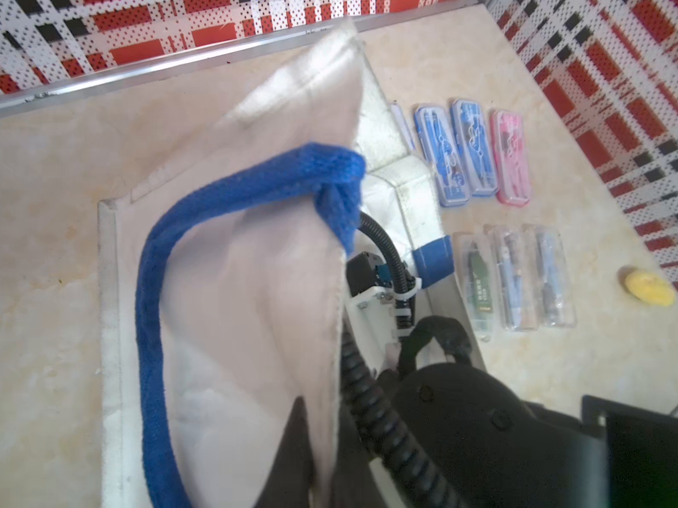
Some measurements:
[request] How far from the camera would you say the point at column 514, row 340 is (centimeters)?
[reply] 41.7 centimeters
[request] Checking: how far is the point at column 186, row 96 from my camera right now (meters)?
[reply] 0.388 meters
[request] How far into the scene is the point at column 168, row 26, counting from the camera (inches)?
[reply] 15.4 inches
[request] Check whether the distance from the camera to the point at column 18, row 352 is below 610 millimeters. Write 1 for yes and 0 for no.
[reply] 1
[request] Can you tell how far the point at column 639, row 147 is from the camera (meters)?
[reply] 0.547 meters
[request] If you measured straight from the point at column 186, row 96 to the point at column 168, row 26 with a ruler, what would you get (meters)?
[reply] 0.104 meters
